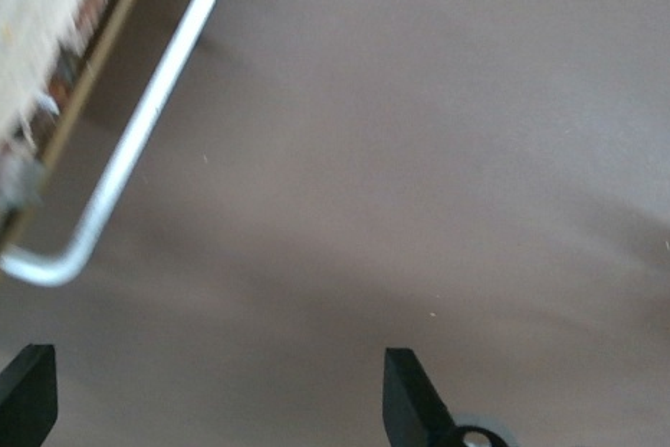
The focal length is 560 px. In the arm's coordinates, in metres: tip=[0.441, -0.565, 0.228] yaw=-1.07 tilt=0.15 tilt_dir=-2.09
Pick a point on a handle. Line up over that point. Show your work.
Handle: pixel (40, 270)
Where the gripper would land: (215, 172)
Offset right in the picture ~ -0.079 m
Offset up in the picture ~ -0.006 m
Picture right, in the arm's axes = (cos(yaw), sin(yaw)) = (cos(-1.07), sin(-1.07)) = (0.480, -0.877)
Picture up, in the arm's axes = (-sin(yaw), cos(yaw)) = (0.877, 0.480)
Move = offset right * picture right + offset up * picture up = -0.079 * (0.480, -0.877) + (-0.006) * (0.877, 0.480) = (-0.043, 0.066) m
Target = tip + move = (0.441, -0.565) + (-0.043, 0.066) = (0.398, -0.499) m
Length of the move = sqrt((-0.043)**2 + 0.066**2) = 0.079 m
Lined up before moving (within 0.02 m)? 0.079 >= 0.02, so no
